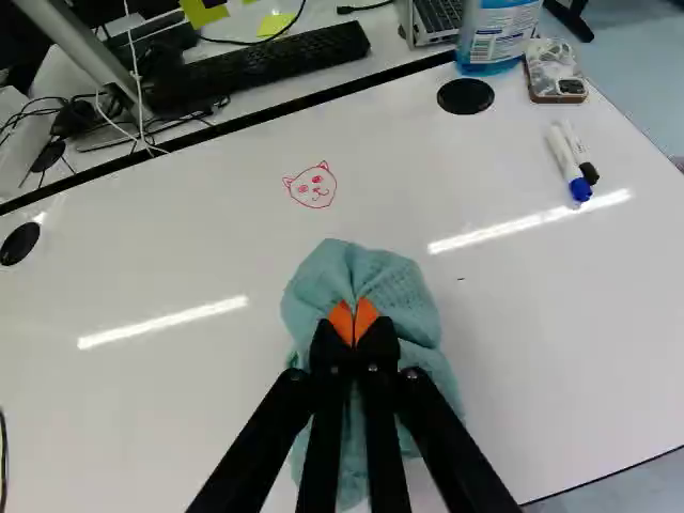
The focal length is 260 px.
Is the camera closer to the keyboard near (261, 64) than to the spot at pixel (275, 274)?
Nope
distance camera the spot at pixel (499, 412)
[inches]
Roughly 9.7 in
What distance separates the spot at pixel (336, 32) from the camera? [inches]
Roughly 19.7 in
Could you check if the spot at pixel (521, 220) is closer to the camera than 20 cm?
Nope
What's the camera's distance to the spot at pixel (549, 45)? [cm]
Roughly 42.7 cm
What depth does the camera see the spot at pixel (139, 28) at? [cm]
Roughly 62.7 cm
